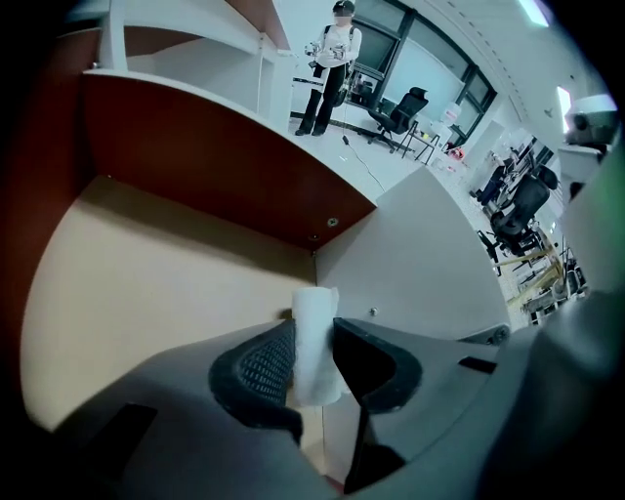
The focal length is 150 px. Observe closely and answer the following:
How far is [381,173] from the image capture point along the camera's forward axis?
4.755 feet

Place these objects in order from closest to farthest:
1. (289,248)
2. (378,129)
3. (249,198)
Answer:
(249,198) → (289,248) → (378,129)

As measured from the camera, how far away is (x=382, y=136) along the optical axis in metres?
2.120

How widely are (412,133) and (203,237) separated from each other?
3.114 m

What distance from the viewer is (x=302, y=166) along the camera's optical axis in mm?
105

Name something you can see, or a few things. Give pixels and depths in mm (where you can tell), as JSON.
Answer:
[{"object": "beige drawer floor", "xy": [146, 284]}, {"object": "small white roll", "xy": [314, 318]}, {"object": "red-brown wall", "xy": [216, 166], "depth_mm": 98}]

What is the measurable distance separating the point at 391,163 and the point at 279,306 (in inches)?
89.49

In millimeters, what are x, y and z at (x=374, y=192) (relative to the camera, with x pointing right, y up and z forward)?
(530, 487, 1182)

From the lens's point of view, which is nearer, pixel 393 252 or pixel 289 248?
pixel 393 252

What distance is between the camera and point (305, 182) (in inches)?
4.63

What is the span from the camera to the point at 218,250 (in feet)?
0.448

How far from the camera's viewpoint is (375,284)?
122 mm

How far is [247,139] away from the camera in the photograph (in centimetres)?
8.4

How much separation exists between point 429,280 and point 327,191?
10.8 centimetres

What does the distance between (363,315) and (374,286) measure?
0.092ft

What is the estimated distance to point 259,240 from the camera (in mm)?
169

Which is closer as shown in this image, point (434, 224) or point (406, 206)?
point (434, 224)

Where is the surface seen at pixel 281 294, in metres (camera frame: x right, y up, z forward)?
(-0.035, -0.051, 0.160)
